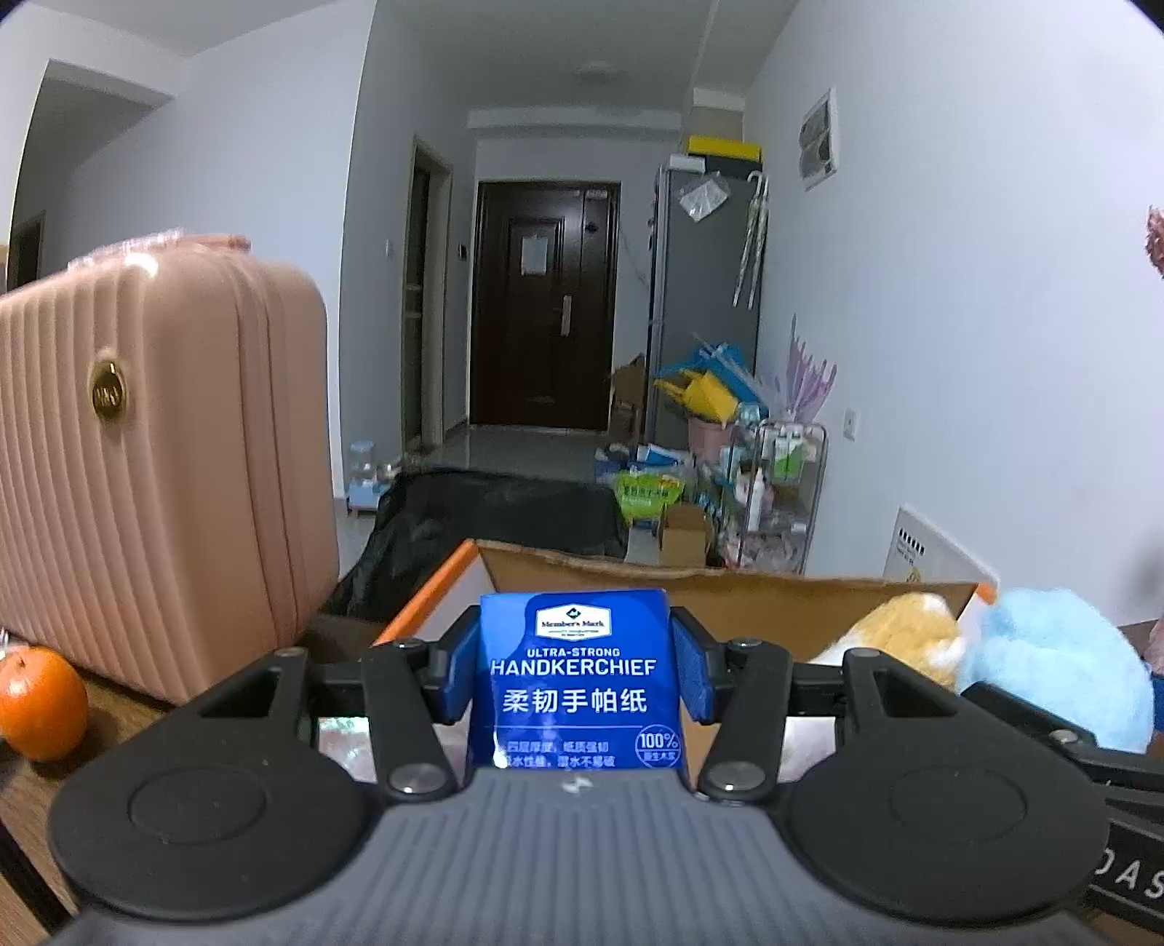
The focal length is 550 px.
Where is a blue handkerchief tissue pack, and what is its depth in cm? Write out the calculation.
Location: (576, 675)
Opposite edges: (479, 683), (677, 678)
Size in pixels = √((677 - 479)² + (683 - 678)²) = 198 px
True size ≈ 4.6 cm
Distance = focal length · true size / size in pixels = 550 · 4.6 / 198 = 12.8 cm
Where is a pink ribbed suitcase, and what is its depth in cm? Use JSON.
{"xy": [147, 467], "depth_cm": 17.1}
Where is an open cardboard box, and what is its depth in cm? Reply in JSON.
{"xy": [727, 589], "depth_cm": 30.1}
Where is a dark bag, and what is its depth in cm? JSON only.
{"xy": [501, 509], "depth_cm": 102.7}
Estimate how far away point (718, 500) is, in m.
2.143
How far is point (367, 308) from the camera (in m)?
2.551
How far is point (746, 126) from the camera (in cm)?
269.0
